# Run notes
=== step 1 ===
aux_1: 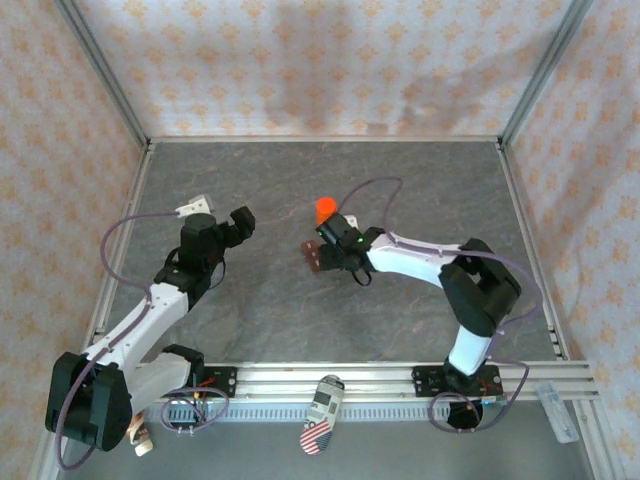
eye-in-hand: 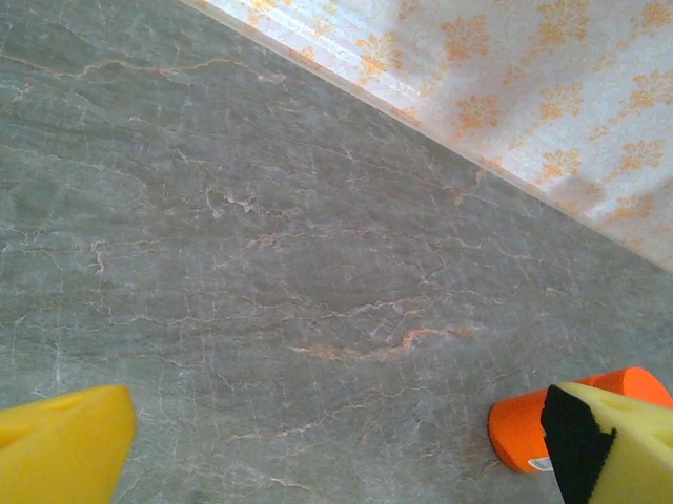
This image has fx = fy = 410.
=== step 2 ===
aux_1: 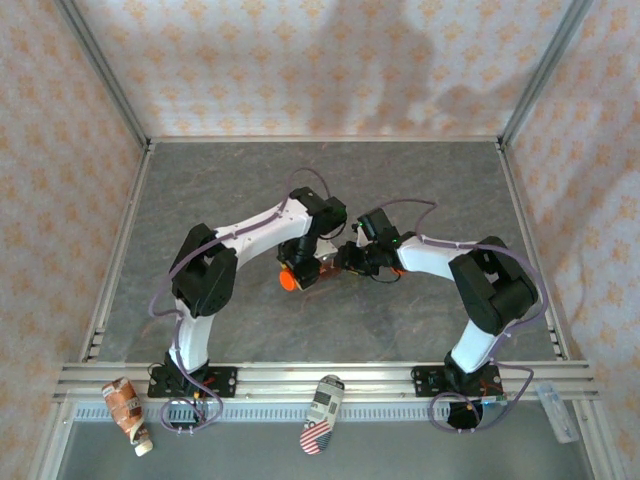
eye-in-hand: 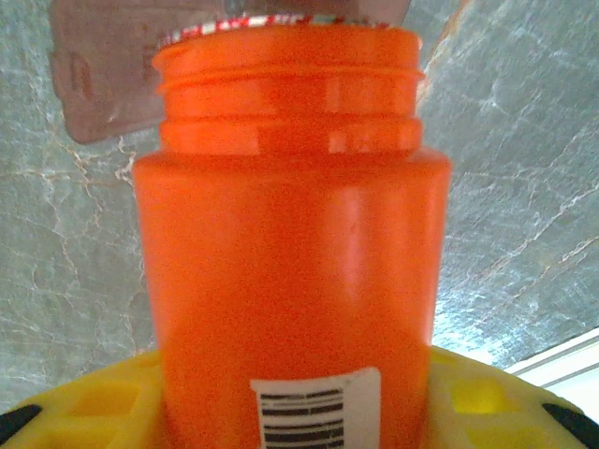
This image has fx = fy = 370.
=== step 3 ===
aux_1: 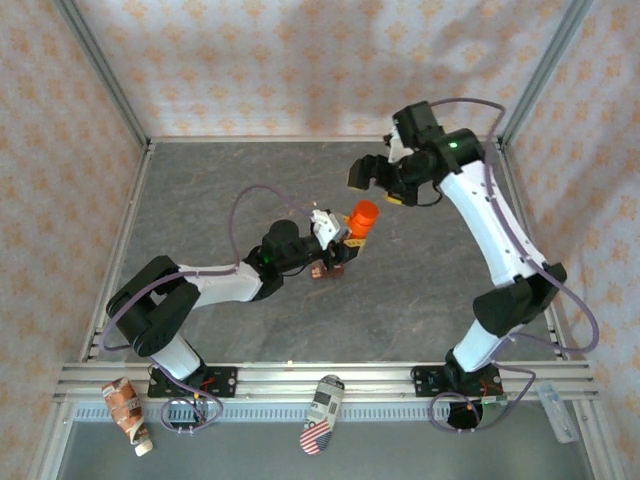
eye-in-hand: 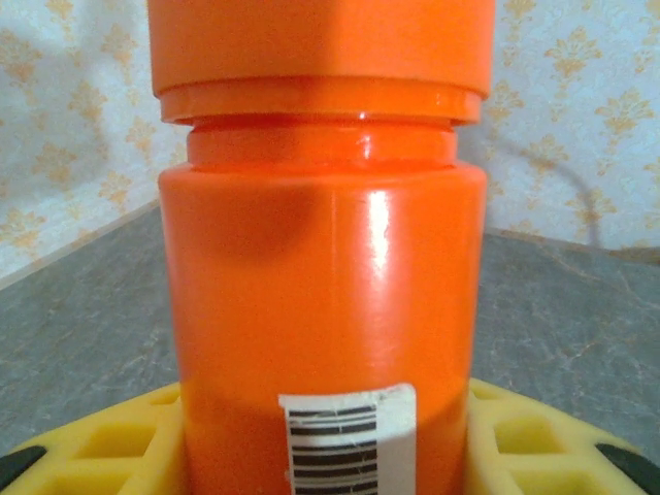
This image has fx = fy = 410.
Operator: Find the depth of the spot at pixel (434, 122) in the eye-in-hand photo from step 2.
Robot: Its depth is about 12.5 cm.
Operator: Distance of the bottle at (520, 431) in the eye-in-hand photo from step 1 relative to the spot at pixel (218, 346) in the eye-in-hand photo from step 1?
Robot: It comes to 21.8 cm.
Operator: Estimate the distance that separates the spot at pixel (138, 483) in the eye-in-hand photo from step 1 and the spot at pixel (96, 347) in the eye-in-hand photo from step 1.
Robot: 7.4 cm or so.
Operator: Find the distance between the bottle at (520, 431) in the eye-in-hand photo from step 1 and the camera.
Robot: Somewhere near 29.0 cm.
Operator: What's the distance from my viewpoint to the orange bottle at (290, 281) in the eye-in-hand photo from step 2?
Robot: Estimated at 5.1 cm.
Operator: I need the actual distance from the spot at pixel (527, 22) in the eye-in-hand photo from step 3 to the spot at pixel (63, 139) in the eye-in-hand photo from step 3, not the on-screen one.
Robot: Roughly 59.8 cm.
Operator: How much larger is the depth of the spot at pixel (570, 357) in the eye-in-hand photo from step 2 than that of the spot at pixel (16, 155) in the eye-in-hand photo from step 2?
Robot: 8.8 cm, approximately.
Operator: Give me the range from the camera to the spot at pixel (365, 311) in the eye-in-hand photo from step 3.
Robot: It's roughly 5.0 cm from the lens.
